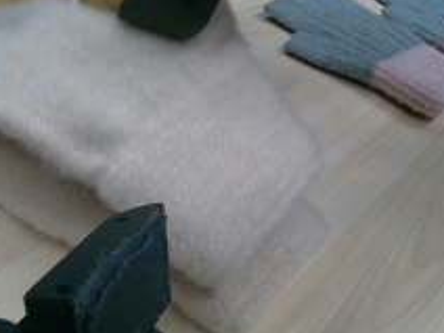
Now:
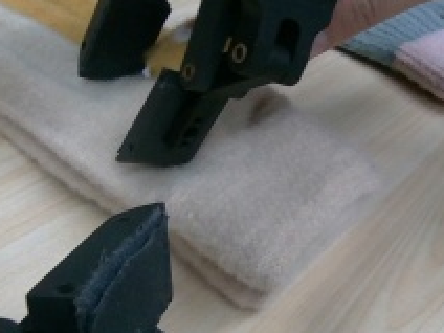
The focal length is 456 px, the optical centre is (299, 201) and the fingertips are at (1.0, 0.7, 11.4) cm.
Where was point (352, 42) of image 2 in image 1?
[332, 62]
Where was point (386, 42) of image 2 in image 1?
[364, 61]
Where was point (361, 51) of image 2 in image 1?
[340, 69]
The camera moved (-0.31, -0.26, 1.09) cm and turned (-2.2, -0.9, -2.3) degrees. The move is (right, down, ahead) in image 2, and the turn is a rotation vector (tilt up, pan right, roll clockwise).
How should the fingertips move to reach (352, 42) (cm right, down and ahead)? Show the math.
Match in image 1: (332, 62)
Lens distortion: small
With the camera's turn undone = (332, 62) rotated by (2.2, 0.9, 2.3) degrees = (346, 44)
Disparity in x = 346 − 352 = -6 px, too small to triangulate
Depth by eye ≈ 29.0 cm
Right of the camera = (x − centre x) × depth ÷ focal length = (352 − 299) × 29.0 ÷ 456 = 3.4 cm
Down from the camera = (y − centre y) × depth ÷ focal length = (42 − 201) × 29.0 ÷ 456 = -10.1 cm
Offset = (right, down, depth) − fingertips = (3.4, -10.1, 29.0) − (1.0, 0.7, 11.4) = (2.4, -10.8, 17.6) cm
Between the fingers? no
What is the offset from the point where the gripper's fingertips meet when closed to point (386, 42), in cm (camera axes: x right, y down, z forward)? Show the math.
Match in image 1: (364, 61)
Lens distortion: small
With the camera's turn undone = (364, 61) rotated by (2.2, 0.9, 2.3) degrees = (378, 44)
Disparity in x = 378 − 386 = -8 px, too small to triangulate
Depth by eye ≈ 28.9 cm
Right of the camera = (x − centre x) × depth ÷ focal length = (386 − 299) × 28.9 ÷ 456 = 5.5 cm
Down from the camera = (y − centre y) × depth ÷ focal length = (42 − 201) × 28.9 ÷ 456 = -10.1 cm
Offset = (right, down, depth) − fingertips = (5.5, -10.1, 28.9) − (1.0, 0.7, 11.4) = (4.5, -10.8, 17.5) cm
Between the fingers? no
